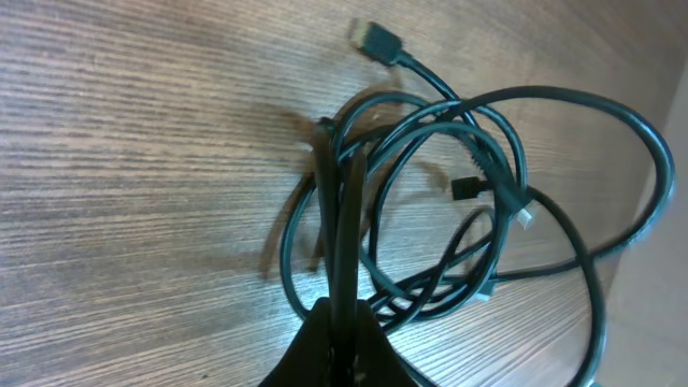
The spot at (376, 71) has a depth from the camera of 19.1 centimetres.
The offset in depth of the spot at (444, 176) relative to the spot at (96, 268) is 11.7 centimetres.
From the viewpoint of this photo, the spot at (248, 46) is 14.8 centimetres away.
